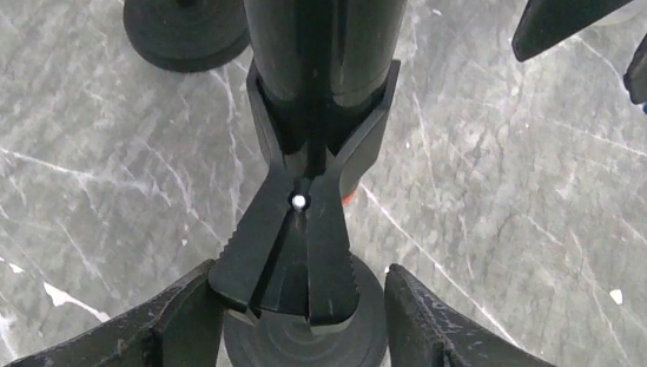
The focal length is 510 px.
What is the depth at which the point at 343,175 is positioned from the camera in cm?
13.9

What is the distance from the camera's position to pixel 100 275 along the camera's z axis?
349 millimetres

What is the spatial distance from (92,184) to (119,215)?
33mm

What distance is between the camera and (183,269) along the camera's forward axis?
351 millimetres

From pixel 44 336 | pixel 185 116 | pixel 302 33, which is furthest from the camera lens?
pixel 185 116

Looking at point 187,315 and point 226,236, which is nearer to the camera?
point 187,315

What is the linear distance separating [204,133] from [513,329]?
0.866 feet

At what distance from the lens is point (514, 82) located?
413mm

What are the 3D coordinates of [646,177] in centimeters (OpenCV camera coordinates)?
(24.5, -0.4, 38.3)

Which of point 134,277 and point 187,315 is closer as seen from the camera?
point 187,315

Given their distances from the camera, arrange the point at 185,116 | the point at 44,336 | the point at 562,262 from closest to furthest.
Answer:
the point at 44,336 < the point at 562,262 < the point at 185,116

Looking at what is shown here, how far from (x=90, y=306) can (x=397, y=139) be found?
0.820ft

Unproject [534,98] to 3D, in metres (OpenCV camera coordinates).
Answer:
(0.168, -0.067, 0.408)

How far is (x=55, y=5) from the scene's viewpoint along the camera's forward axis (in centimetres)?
43.5

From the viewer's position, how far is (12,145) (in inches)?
15.17

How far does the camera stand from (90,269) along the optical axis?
35.0 centimetres

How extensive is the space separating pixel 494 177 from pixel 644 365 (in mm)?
161

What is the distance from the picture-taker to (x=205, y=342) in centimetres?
12.2

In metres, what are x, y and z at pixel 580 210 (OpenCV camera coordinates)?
(0.190, 0.020, 0.372)

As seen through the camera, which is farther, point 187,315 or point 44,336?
point 44,336

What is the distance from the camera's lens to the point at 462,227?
1.202ft

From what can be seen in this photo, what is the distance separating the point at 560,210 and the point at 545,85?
107mm

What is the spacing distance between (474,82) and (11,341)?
15.22 inches
